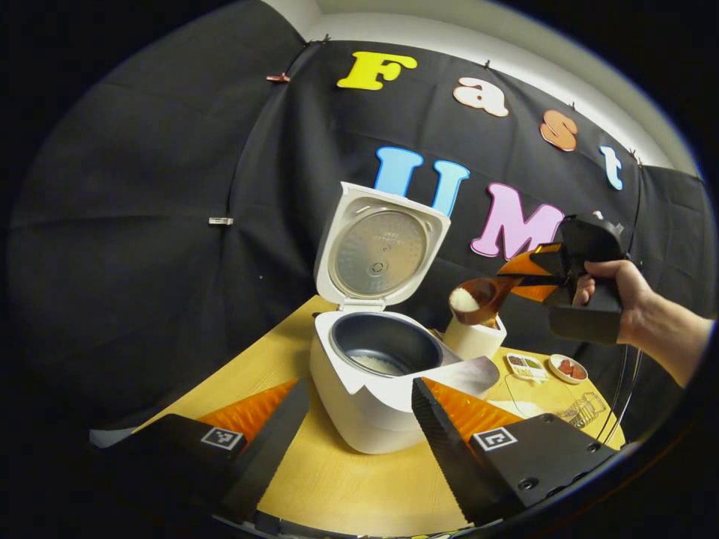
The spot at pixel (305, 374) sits 0.444 metres from the camera.
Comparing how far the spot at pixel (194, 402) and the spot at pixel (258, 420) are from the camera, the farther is the spot at pixel (194, 402).
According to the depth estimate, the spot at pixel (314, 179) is 0.781 metres from the camera.
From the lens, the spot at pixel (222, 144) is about 0.612 metres away.
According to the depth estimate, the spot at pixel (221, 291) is 0.823 metres from the camera.
